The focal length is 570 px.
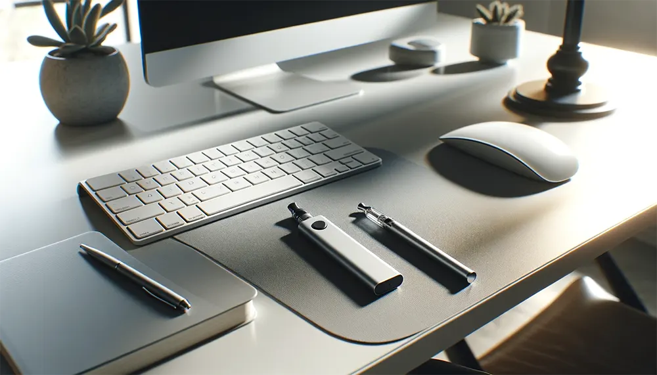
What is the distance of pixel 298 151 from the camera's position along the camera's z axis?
29.1 inches

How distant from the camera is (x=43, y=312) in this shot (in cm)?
44

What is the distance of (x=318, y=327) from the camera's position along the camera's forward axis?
1.49 ft

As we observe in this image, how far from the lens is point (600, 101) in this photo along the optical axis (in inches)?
34.9

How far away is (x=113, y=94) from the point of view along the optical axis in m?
0.86

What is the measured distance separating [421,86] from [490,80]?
14 cm

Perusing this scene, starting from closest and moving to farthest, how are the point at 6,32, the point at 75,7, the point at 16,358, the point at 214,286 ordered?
the point at 16,358 < the point at 214,286 < the point at 75,7 < the point at 6,32

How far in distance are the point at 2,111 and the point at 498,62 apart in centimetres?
90

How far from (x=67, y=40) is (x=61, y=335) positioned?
56 centimetres

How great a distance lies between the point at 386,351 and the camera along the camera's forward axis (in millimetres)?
429

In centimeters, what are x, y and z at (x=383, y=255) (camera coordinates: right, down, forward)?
(5, 6, 55)

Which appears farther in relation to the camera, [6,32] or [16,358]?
[6,32]

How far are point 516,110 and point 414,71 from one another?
26 cm

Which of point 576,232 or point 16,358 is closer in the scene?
point 16,358

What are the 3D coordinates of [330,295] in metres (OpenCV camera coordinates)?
(0.00, 0.09, 0.49)

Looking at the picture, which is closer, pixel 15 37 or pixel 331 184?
pixel 331 184

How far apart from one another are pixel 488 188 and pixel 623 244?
133cm

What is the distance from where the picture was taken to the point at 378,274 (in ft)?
1.63

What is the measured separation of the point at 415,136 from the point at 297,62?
46 centimetres

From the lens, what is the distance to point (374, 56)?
1.22 m

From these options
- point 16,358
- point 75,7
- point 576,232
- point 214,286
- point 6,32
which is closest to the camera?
point 16,358

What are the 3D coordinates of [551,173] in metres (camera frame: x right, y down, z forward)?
(0.26, -0.02, 0.67)

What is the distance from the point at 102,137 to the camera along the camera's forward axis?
83 centimetres
